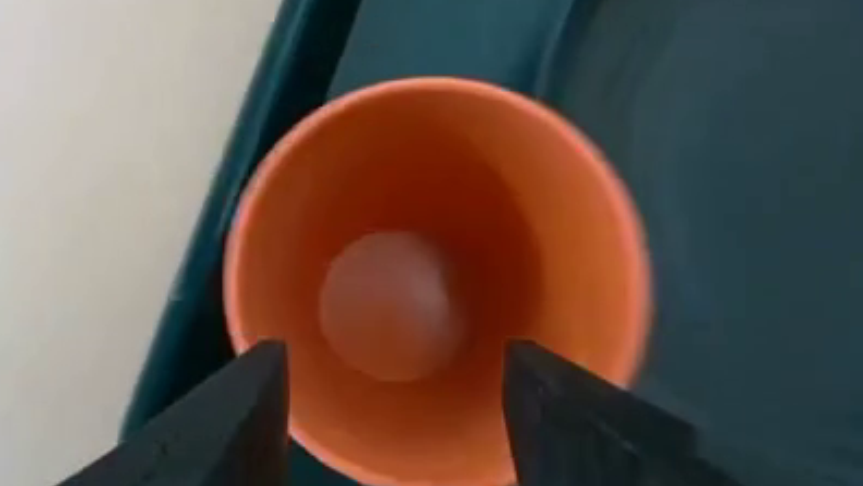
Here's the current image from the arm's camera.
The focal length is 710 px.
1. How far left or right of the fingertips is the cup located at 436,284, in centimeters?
Right 2.0 centimeters
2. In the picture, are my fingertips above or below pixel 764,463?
Above
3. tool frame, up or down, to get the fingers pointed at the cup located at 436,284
Down
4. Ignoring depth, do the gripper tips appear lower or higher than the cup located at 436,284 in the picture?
Lower
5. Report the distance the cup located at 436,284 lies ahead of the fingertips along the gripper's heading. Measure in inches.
3.7 inches
